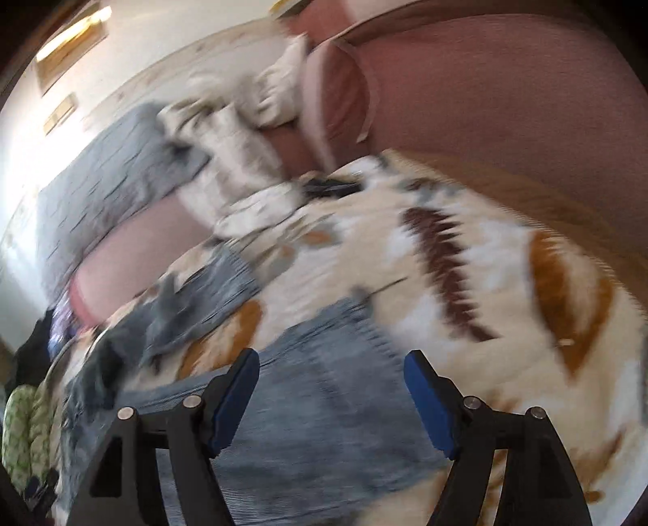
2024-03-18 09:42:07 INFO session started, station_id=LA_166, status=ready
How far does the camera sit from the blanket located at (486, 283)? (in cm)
19.8 cm.
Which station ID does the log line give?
LA_166
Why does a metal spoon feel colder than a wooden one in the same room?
Metal conducts heat away from your hand faster than wood does.
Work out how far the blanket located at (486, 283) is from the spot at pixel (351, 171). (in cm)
34.3 cm.
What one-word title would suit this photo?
Laundry
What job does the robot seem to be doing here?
Picking up clothes
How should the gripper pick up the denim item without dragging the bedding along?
Pinch only a fold of the denim and lift it straight up slowly.
